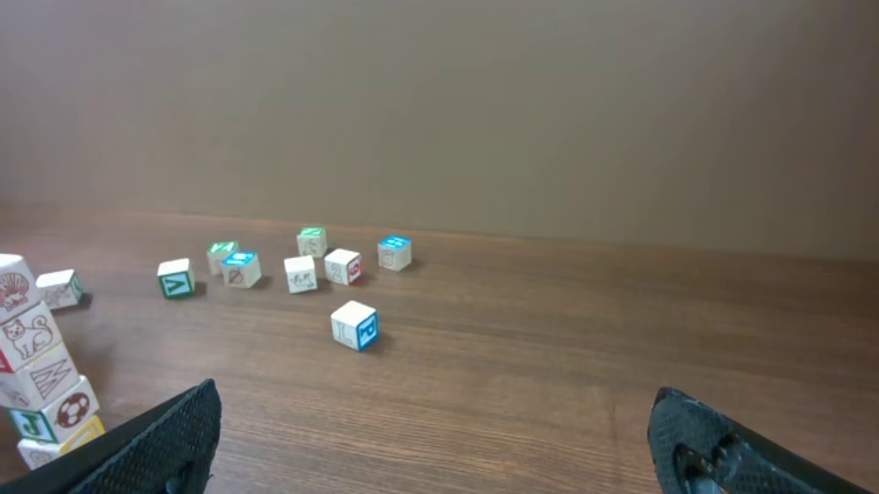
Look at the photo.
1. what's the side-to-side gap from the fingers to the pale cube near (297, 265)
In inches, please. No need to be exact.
6 inches left
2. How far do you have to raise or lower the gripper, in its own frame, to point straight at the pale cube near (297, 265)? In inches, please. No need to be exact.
6 inches down
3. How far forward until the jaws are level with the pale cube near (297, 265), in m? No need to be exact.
0.37 metres
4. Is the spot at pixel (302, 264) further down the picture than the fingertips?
no
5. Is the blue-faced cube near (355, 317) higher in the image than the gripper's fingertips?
yes
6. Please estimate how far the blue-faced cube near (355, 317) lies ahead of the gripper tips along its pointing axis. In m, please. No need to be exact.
0.26 metres
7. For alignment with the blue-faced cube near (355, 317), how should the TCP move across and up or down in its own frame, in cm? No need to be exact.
7 centimetres left, then 15 centimetres down
